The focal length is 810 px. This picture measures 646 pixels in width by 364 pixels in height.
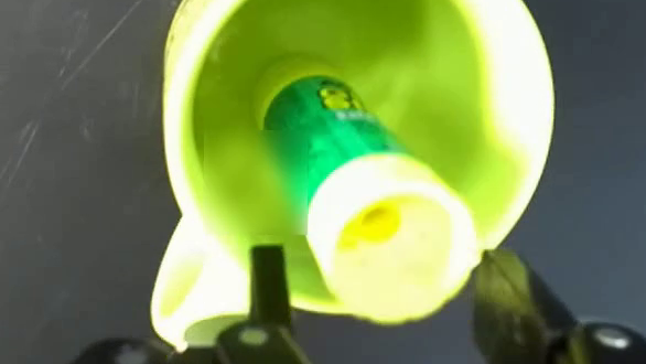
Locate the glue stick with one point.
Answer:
(337,134)

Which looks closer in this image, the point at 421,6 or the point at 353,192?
the point at 353,192

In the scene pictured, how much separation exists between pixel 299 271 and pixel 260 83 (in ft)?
0.266

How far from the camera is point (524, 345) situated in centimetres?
14.9

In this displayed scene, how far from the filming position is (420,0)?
0.779 ft

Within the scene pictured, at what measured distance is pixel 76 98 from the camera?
0.255 metres

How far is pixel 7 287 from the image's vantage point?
0.880 ft

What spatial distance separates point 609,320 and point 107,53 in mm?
213

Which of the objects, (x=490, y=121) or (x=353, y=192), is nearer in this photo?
(x=353, y=192)

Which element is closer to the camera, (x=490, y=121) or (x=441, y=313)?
(x=490, y=121)

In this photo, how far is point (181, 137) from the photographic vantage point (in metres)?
0.171

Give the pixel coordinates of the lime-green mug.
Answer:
(525,84)

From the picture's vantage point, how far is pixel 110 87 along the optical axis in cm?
25.6

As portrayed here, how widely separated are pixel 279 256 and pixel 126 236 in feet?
0.421

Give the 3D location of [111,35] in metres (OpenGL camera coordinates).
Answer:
(-0.067, 0.046, -0.252)

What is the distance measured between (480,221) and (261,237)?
0.051 meters

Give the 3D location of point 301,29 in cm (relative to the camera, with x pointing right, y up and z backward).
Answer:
(-0.7, 4.7, -25.4)

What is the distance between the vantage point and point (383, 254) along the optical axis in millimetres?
169

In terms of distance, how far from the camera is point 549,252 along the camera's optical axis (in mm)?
308
